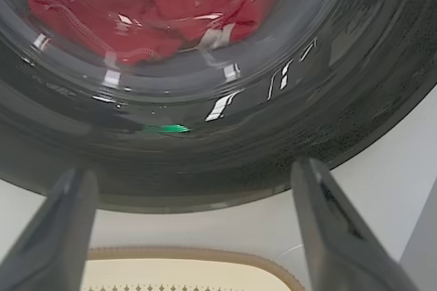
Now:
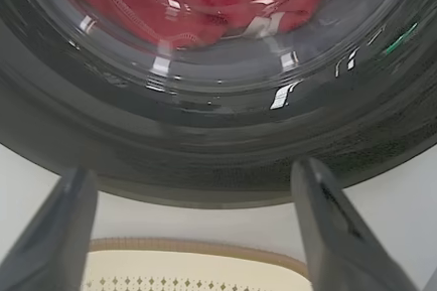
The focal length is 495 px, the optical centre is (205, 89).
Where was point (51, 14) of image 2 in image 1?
[6, 34]
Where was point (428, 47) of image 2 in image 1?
[364, 48]
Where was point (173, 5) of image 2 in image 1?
[125, 21]
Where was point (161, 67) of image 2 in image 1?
[112, 80]
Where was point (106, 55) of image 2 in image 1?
[60, 71]
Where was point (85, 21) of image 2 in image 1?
[39, 39]
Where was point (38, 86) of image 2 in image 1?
[1, 105]
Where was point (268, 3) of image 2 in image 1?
[218, 16]
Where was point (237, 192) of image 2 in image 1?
[199, 195]
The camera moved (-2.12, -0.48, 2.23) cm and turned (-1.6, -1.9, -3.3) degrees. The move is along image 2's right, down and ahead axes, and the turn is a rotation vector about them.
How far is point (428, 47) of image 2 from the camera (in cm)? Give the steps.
Same point in image 1: (364, 48)
Lens distortion: small
Without the rotation = (364, 48) rotated by (1.6, 1.9, 3.3) degrees = (385, 43)
Disparity in x = 385 − 428 = -43 px
Pixels from centre = 385 − 205 = 180 px
Depth = (focal length × move right − pixels from centre × move ahead) / disparity = (495 × (-2.12) − 180 × 2.23) / (-43) = (-1049.4 − 401.4) / (-43) = -1450.8 / (-43) = 33.7 cm
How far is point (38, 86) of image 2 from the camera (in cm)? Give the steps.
Same point in image 1: (1, 105)
Lens distortion: small
Without the rotation = (1, 105) rotated by (1.6, 1.9, 3.3) degrees = (20, 80)
Disparity in x = 20 − 38 = -18 px
Pixels from centre = 20 − 205 = -185 px
Depth = (focal length × move right − pixels from centre × move ahead) / disparity = (495 × (-2.12) − (-185) × 2.23) / (-18) = (-1049.4 − (-412.55)) / (-18) = -636.85 / (-18) = 35.4 cm
